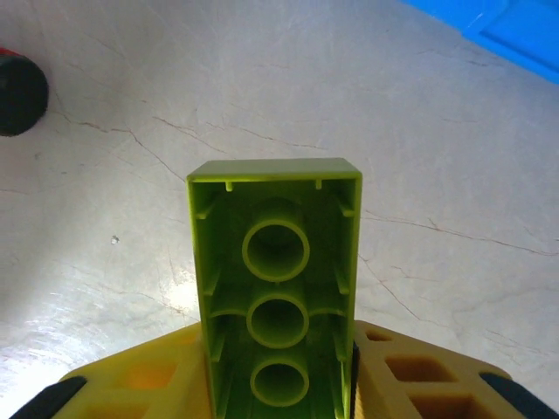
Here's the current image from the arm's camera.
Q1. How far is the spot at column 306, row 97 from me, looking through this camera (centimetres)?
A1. 16.7cm

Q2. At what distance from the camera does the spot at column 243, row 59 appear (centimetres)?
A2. 16.6cm

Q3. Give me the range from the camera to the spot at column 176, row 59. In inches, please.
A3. 6.6in

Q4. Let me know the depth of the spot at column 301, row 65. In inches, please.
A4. 6.5in

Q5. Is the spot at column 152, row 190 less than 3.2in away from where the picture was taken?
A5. No

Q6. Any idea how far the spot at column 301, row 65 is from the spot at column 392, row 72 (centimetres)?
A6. 4.3cm

